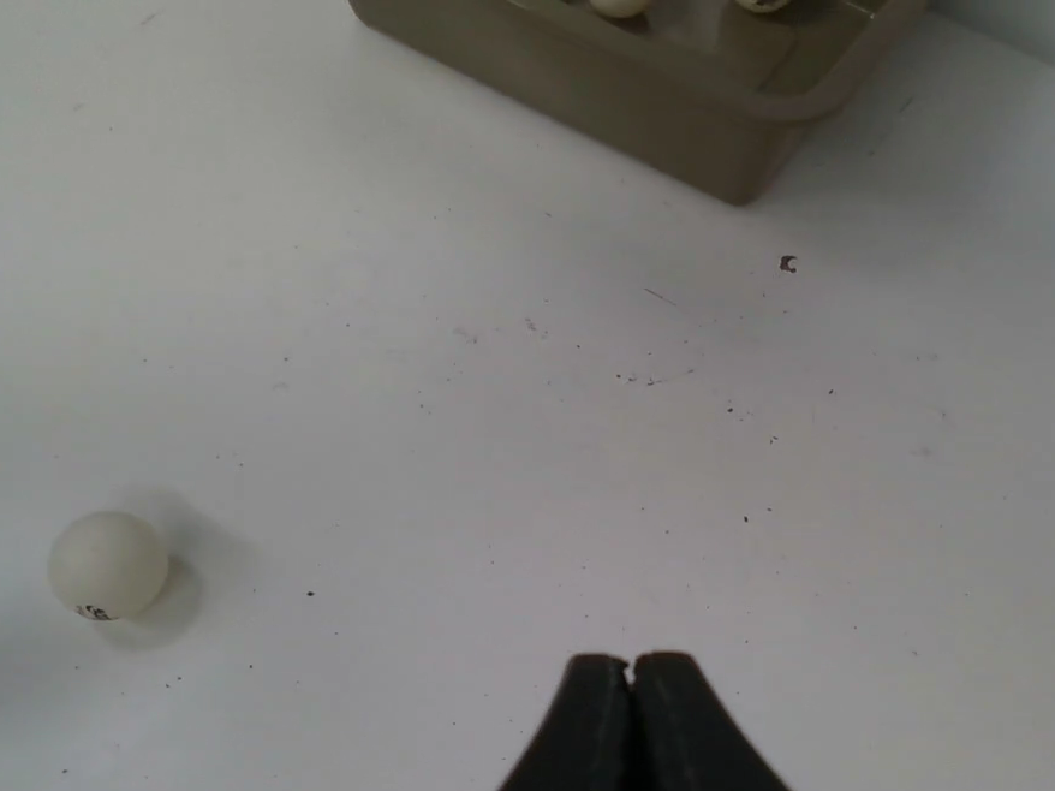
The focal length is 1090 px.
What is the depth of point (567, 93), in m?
0.528
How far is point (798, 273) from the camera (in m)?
0.519
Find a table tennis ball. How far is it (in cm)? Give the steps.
Location: (108, 563)
Edge pixels: (108, 512), (108, 619)
Size in pixels = 619 - 512 = 107 px
Actual size ≈ 4.0 cm
Depth = focal length × actual size / size in pixels = 1090 × 4.0 / 107 = 40.7 cm
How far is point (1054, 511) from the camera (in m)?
0.463
